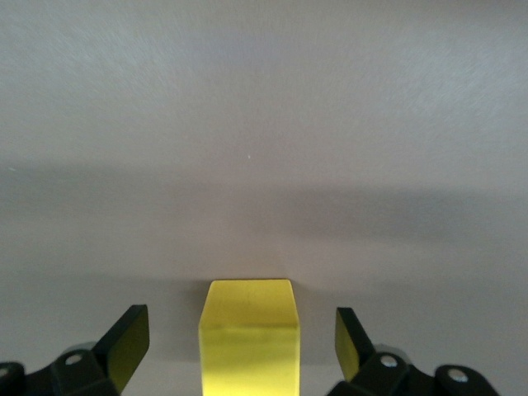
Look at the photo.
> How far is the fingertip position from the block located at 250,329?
~11 mm
